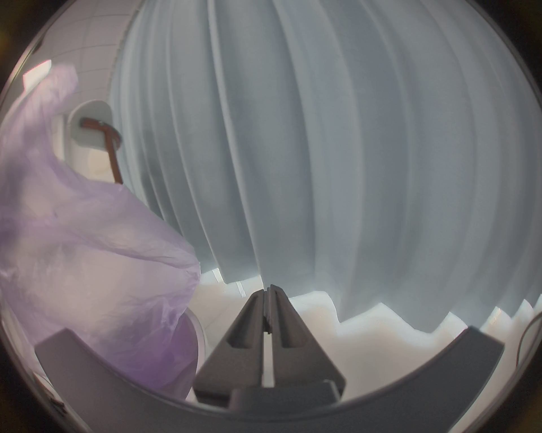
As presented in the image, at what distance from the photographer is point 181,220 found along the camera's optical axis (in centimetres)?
50.3

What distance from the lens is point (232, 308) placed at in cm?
43.7

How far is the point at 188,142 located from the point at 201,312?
546 mm

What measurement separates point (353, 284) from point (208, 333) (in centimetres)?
42.5

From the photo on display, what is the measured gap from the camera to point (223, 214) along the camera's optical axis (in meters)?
0.42

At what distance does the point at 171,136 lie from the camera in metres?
0.42

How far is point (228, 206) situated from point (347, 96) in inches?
14.63

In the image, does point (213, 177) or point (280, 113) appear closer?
point (280, 113)

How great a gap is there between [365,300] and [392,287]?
2.86 inches

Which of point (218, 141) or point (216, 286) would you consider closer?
point (218, 141)

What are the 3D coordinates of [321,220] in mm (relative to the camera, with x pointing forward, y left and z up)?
(299, -111, -5)

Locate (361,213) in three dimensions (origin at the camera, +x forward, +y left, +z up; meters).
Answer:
(0.178, -0.126, 0.005)

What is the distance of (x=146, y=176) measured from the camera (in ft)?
1.90

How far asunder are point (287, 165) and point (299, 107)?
120 millimetres

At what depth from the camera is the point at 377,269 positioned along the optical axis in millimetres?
216

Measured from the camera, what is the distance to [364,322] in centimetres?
29.1

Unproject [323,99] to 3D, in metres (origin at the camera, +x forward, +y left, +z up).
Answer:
(0.190, -0.090, 0.196)

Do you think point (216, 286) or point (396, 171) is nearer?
point (396, 171)

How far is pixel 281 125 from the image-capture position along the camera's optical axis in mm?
251

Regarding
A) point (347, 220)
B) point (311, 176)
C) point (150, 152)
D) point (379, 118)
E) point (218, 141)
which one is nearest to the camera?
point (379, 118)

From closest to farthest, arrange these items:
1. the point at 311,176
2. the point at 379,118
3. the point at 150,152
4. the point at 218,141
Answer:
the point at 379,118, the point at 311,176, the point at 218,141, the point at 150,152

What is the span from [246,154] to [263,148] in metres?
0.03

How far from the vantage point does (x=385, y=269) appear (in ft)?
0.73
